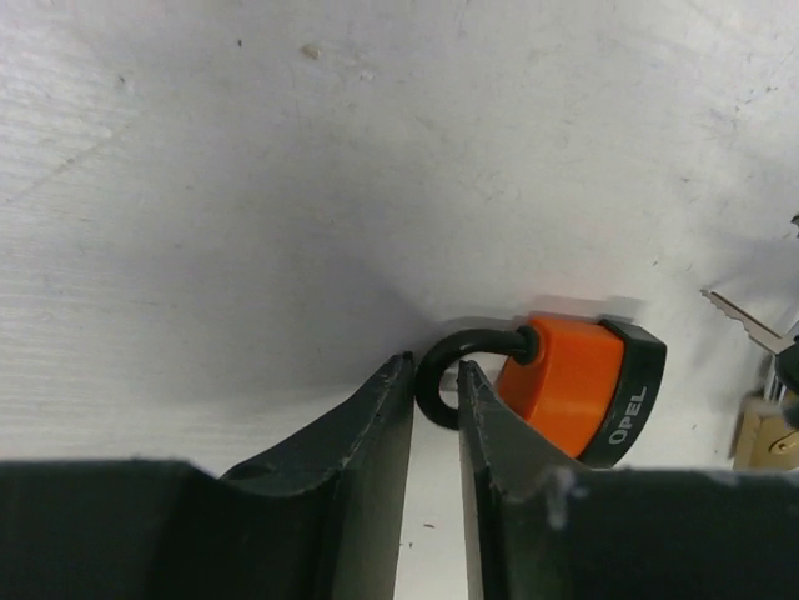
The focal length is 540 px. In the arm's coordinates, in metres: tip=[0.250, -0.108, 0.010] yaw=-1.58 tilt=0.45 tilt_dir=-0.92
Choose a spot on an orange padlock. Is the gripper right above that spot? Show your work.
Orange padlock: at (574, 383)
Where the gripper would land: (432, 368)
Gap right in the image ≈ 0.036 m
Gap up in the image ≈ -0.004 m
Image right, in the arm's axes = (cos(yaw), sin(yaw)) = (cos(-1.58), sin(-1.58)) = (-0.009, -1.000)
Image up, in the arm's axes = (-sin(yaw), cos(yaw)) = (1.000, -0.009)
Move = gap right · image right + gap up · image up = 0.036 · (-0.009, -1.000) + (-0.004) · (1.000, -0.009) = (-0.004, -0.036) m
Target = tip + move = (0.250, -0.108) + (-0.004, -0.036) = (0.246, -0.144) m
Length of the move = √((-0.004)² + (-0.036)²) = 0.036 m
Lined up (within 0.02 m)? 0.036 ≥ 0.02, so no
